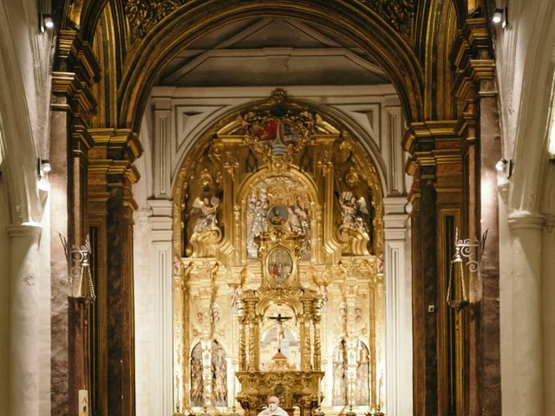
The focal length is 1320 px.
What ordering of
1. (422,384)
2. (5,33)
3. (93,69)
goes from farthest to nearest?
(422,384) → (93,69) → (5,33)

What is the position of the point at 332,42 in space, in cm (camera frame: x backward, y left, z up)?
(-2352, -98, 295)

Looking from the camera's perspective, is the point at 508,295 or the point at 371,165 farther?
the point at 371,165

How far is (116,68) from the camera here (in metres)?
18.2

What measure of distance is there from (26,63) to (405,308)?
480 inches

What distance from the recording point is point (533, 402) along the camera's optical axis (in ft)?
38.8

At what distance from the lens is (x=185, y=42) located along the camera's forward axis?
61.5 feet

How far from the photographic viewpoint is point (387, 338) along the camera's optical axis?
23516 millimetres

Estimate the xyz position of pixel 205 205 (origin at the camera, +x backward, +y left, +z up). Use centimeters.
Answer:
(-2431, 134, 4)

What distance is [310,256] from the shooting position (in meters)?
24.2

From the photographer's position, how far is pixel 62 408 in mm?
12852

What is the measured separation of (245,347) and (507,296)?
1176 cm

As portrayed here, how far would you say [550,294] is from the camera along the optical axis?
12.1 m

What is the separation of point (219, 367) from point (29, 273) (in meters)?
11.6

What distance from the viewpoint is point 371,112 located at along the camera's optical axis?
2405 centimetres

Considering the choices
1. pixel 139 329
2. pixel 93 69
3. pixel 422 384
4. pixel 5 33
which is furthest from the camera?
pixel 139 329

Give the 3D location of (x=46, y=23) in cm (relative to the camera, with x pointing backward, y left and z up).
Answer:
(-1292, 227, 181)

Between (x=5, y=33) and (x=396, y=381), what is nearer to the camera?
(x=5, y=33)

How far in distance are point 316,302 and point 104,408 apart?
23.6 ft

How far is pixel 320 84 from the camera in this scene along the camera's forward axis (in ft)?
79.2

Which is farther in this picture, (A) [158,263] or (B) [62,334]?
(A) [158,263]

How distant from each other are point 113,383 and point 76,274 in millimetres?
4286

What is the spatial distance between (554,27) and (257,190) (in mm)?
13486
